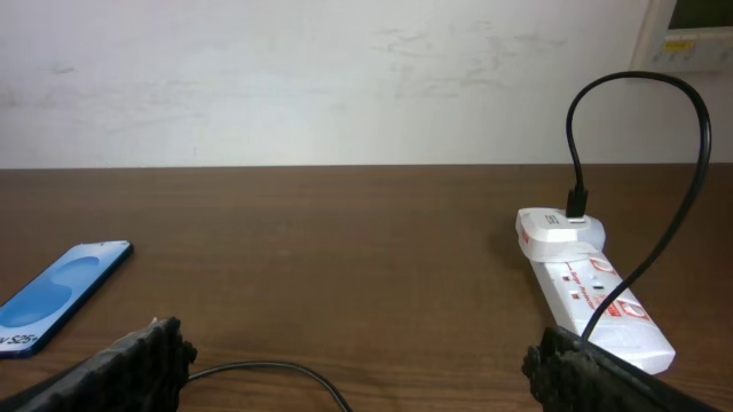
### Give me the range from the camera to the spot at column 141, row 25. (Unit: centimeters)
55.6 centimeters

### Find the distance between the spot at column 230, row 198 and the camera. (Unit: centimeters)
54.8 centimeters

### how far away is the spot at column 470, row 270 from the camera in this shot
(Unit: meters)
0.379 meters

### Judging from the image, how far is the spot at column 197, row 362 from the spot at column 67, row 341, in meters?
0.128 meters

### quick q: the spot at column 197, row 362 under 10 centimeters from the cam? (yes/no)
no

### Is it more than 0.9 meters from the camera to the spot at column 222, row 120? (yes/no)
no

